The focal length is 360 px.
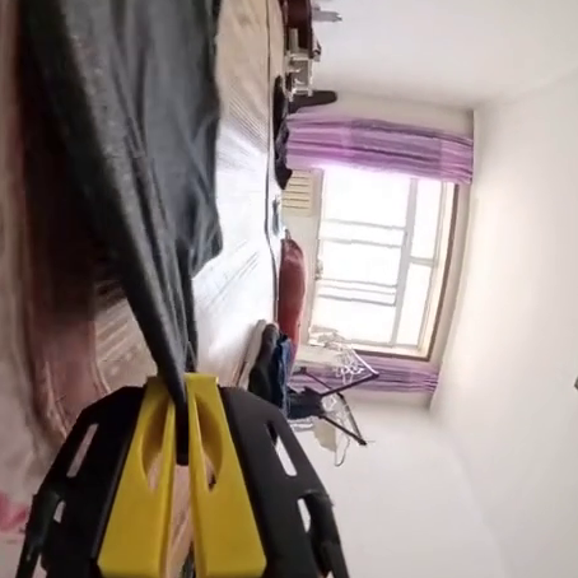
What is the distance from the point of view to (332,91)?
425.5cm

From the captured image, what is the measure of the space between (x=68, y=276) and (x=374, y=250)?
4.978 meters

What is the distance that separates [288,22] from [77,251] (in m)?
2.731

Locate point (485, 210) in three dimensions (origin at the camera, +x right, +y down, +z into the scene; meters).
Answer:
(2.422, -0.968, 4.161)

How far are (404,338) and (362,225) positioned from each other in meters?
1.702

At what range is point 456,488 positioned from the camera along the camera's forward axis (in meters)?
3.521

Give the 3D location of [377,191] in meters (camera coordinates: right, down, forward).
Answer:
(1.194, -1.266, 4.734)

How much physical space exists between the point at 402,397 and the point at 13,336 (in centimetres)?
550.4

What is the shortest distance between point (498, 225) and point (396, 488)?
9.941 feet

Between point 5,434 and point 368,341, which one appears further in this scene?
point 368,341

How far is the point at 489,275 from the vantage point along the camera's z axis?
4.073m

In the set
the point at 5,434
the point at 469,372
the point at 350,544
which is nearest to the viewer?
the point at 5,434

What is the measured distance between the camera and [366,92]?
419.6 centimetres

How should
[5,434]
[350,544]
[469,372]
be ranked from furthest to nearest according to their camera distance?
[469,372]
[350,544]
[5,434]

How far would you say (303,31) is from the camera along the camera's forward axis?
2295 millimetres

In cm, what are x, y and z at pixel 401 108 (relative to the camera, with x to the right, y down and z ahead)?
(150.3, -222.1, 426.7)

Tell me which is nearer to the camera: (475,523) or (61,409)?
(61,409)

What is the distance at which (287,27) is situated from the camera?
7.184 feet

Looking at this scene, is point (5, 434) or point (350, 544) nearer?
point (5, 434)

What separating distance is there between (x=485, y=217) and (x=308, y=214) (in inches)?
87.12

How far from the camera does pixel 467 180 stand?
14.494 feet

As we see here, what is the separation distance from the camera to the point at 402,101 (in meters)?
4.251

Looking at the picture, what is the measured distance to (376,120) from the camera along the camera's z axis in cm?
426.3
